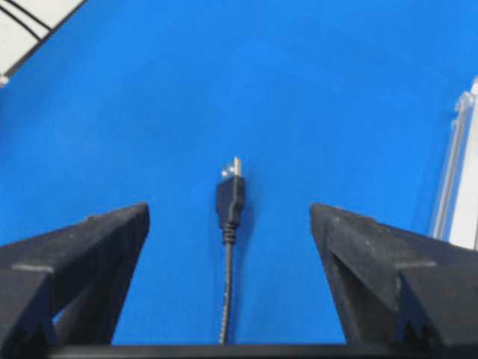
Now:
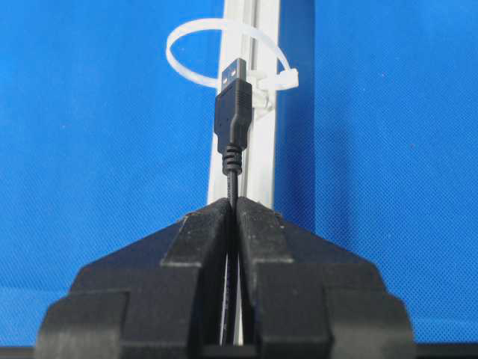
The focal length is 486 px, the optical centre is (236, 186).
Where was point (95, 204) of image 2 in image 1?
out of view
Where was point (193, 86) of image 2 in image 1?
hidden
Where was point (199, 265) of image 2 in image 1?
on the gripper
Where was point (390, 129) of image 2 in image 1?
out of view
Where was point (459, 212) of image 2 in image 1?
out of view
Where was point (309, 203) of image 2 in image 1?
out of view
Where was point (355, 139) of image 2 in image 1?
out of view
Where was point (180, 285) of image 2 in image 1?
on the gripper
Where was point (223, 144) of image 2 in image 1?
moved
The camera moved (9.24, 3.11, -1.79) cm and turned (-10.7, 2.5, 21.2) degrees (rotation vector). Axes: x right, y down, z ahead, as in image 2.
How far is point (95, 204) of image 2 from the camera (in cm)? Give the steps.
In image 1: out of view, so can't triangulate
Estimated depth ~ 24.2 cm
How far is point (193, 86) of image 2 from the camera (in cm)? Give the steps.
In image 1: hidden, so can't triangulate
Estimated depth ~ 26.9 cm
